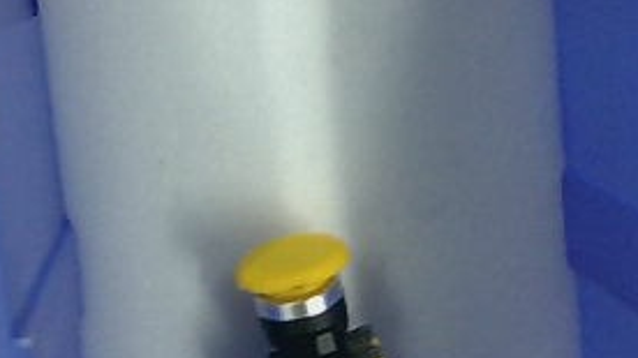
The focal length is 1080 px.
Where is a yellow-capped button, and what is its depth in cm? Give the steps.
Position in the image: (297, 266)
Endpoints: (239, 267), (343, 267)
Apparent size = 343 - 239 = 104 px
Actual size: about 3.5 cm
Depth = focal length * actual size / apparent size = 1080 * 3.5 / 104 = 36.3 cm
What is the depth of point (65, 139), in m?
0.365
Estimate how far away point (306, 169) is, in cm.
37.0
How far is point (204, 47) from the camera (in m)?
0.365
